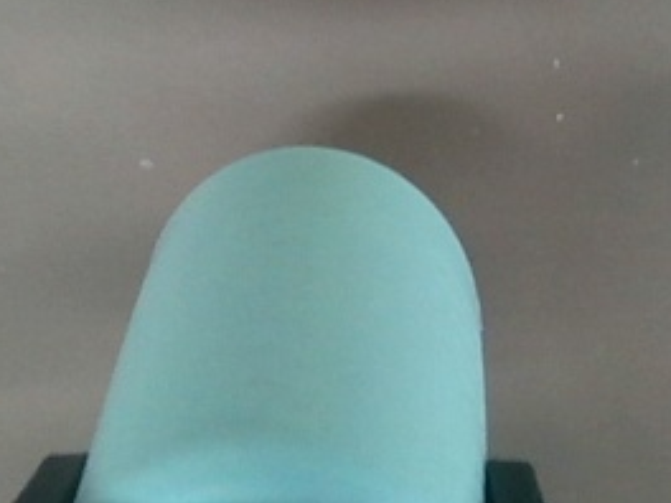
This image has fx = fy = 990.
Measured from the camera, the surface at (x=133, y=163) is 27.5 centimetres away.
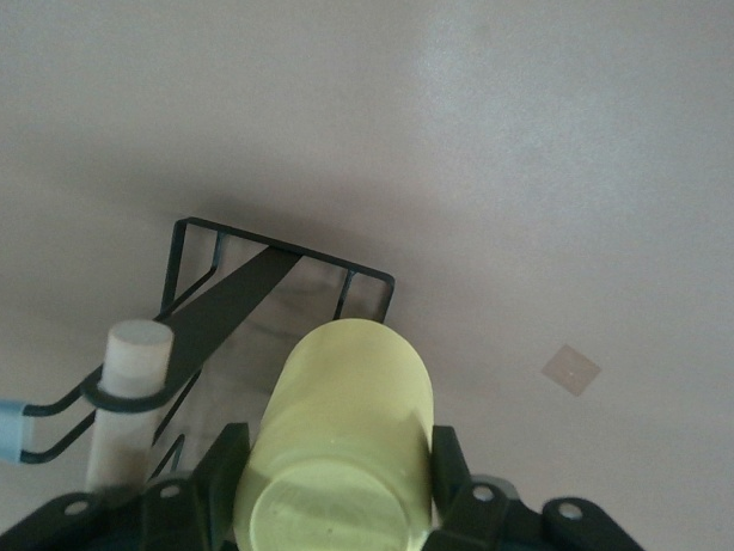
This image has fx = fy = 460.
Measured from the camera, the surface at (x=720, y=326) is 26.6 centimetres away.
